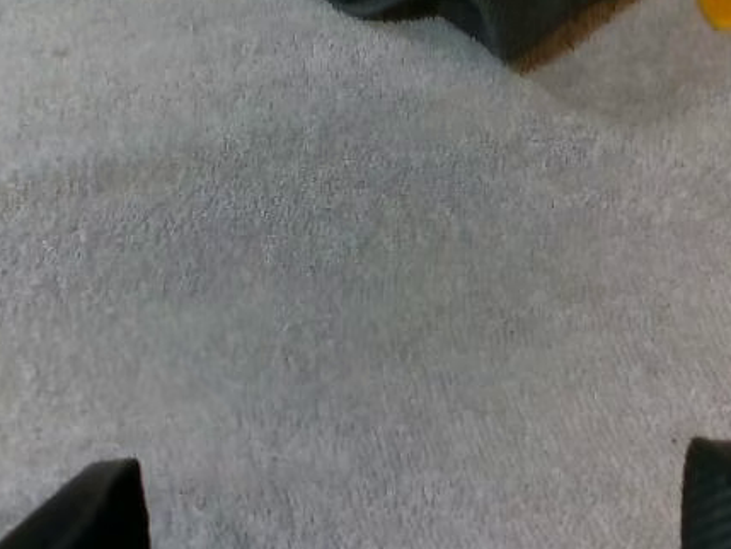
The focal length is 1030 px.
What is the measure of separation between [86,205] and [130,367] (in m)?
0.081

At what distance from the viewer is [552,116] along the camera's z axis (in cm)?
37.9

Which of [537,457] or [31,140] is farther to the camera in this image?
[31,140]

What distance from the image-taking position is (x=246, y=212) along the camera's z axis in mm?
375

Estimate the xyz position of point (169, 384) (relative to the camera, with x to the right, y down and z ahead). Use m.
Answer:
(-0.063, 0.035, 0.333)

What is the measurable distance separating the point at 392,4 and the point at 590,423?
19.5 centimetres

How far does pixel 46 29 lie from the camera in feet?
1.520

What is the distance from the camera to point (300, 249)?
0.359 metres

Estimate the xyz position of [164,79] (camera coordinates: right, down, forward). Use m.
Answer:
(-0.083, -0.080, 0.429)

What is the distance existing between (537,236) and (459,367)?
0.187ft

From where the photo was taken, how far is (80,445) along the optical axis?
32.4 centimetres

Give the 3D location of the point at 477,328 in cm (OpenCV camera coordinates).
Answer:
(3.6, 1.7, 32.8)

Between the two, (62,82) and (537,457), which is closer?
(537,457)

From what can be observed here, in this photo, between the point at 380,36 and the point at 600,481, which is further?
the point at 380,36

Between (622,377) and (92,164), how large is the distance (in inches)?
8.58

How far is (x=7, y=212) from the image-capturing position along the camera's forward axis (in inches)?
15.56

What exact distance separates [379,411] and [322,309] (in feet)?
0.147

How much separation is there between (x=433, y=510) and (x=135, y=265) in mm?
144

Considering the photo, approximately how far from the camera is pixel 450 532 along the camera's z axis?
0.287 meters

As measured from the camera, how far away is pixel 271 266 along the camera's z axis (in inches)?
14.06

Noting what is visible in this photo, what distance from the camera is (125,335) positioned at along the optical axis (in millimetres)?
349
